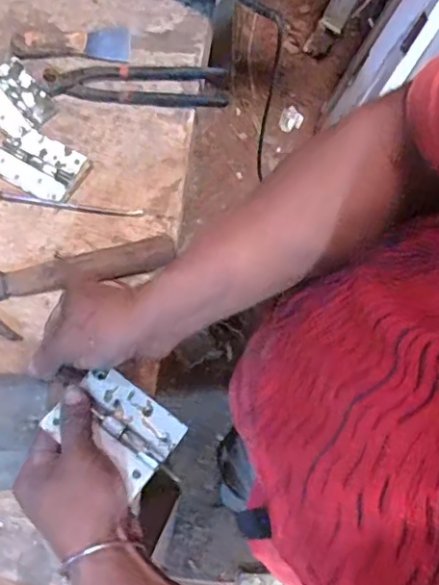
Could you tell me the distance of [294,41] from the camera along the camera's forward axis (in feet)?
4.078

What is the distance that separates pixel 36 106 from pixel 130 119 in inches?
4.56

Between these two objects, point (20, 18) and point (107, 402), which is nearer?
point (107, 402)

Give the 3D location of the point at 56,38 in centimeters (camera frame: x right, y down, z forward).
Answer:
(-20.0, -31.2, 63.9)

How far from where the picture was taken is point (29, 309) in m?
0.620

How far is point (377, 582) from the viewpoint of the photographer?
0.293 meters

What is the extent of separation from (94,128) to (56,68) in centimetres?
9.3

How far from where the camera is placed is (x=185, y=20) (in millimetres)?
657

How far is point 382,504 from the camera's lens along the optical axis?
27.5cm

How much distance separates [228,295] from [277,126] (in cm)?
95.2

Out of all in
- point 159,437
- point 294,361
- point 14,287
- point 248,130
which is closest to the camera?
point 294,361

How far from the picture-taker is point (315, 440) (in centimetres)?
33.5

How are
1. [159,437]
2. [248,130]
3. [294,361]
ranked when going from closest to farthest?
[294,361]
[159,437]
[248,130]

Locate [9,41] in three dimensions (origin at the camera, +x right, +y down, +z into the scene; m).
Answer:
(-0.264, -0.315, 0.654)

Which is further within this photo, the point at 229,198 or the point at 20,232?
the point at 229,198

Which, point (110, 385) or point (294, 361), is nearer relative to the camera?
point (294, 361)

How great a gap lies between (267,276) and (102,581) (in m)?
0.229

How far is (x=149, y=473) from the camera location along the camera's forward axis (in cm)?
44.0

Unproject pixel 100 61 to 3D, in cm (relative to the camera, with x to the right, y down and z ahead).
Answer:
(-14.8, -28.8, 64.9)

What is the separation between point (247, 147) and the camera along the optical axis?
1245mm

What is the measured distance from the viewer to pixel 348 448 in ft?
0.980

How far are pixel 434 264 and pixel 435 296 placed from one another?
3.6 cm

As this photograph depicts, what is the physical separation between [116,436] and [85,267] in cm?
20.8
